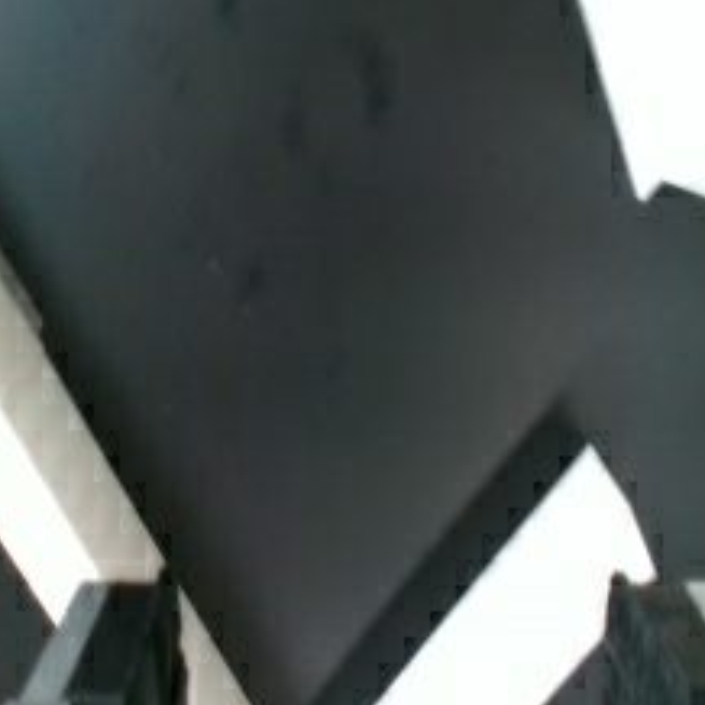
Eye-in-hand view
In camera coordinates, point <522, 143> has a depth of 19 centimeters.
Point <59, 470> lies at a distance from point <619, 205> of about 21 centimeters.
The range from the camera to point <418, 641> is 22 centimeters.
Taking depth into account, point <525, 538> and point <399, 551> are 5 centimeters apart.
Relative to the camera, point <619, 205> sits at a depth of 19 centimeters.
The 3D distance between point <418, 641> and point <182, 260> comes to 13 centimeters.
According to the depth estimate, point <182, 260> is 19 centimeters from the camera.
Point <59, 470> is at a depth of 18 centimeters.
